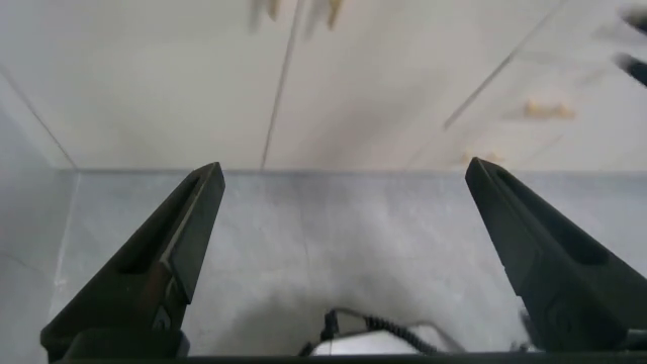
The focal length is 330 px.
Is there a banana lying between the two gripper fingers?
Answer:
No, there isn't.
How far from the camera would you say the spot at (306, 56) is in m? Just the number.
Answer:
0.527
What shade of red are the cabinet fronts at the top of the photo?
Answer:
They aren't red; they're white.
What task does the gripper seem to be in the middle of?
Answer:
It seems to be approaching a set of white cabinets, perhaps to open one, though the exact task isn't clear.
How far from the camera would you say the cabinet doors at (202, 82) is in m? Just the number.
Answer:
0.541
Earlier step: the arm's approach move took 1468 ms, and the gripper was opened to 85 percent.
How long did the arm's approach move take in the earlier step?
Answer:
The approach move took 1468 ms.
